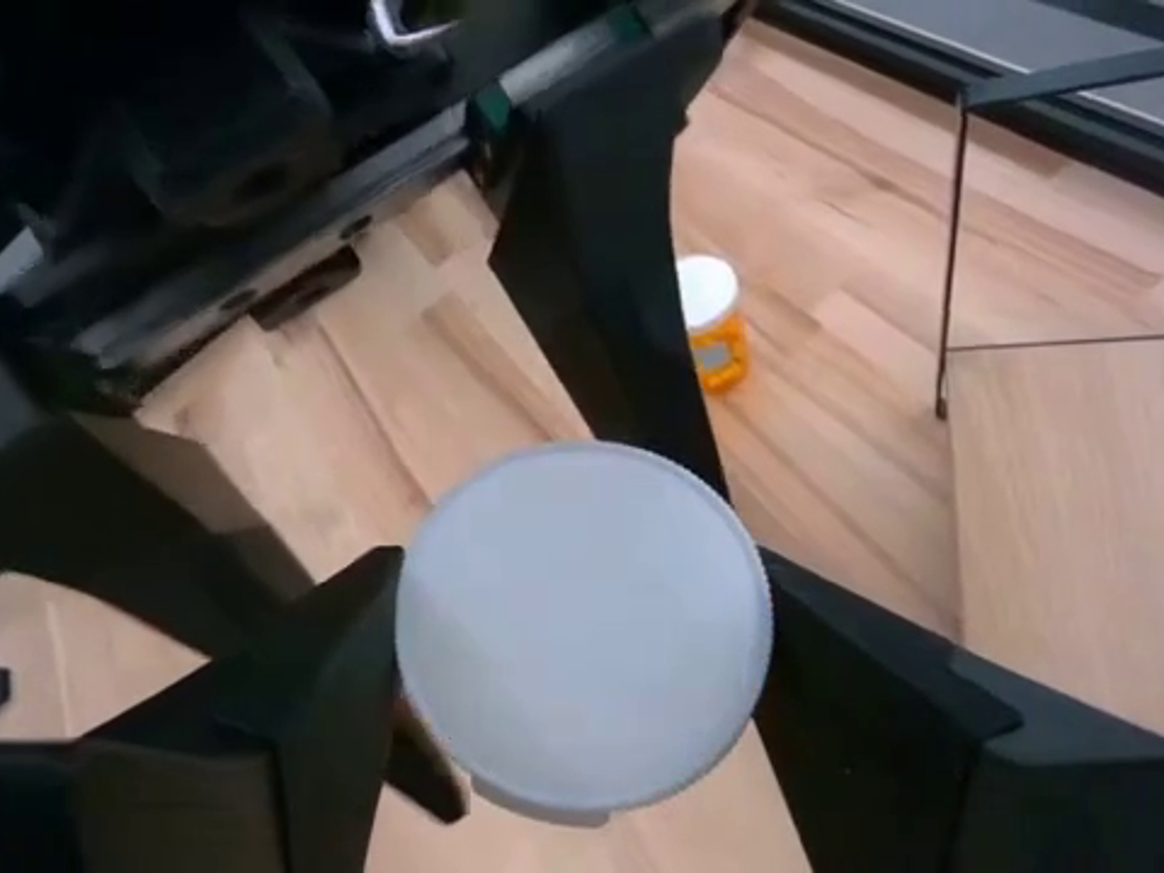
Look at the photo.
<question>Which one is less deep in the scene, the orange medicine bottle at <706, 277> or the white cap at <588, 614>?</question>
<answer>the white cap</answer>
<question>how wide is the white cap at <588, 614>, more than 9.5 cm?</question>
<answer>no</answer>
